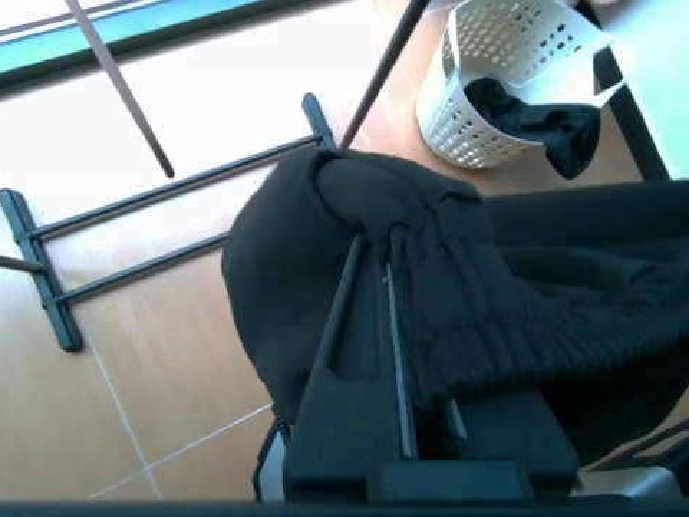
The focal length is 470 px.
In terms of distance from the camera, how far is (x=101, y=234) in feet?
3.81

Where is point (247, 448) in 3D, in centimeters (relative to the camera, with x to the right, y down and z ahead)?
(-23.5, 46.6, 115.5)

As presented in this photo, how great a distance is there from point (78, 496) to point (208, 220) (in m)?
0.69

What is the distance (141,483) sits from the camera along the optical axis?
3.620 ft

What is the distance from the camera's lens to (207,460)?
1.13 metres

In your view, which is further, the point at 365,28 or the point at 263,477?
the point at 365,28

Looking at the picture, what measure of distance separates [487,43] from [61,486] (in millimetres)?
1547

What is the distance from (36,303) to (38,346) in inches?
3.93

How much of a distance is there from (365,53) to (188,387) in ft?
3.40

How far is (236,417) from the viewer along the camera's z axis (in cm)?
116.2

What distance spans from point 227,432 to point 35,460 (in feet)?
1.37

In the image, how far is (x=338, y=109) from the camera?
1329 mm

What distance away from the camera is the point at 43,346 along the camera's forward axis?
111.1 cm

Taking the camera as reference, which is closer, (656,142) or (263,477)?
(263,477)

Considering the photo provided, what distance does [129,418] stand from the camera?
1121 millimetres

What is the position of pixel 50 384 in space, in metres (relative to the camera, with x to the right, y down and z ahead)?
(-0.674, 0.290, 1.104)

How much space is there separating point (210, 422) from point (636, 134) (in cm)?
155.8

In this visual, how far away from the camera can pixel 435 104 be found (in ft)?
3.86

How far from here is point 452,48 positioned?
0.96 metres

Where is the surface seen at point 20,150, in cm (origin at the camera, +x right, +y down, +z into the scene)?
(-77.6, -26.1, 115.7)
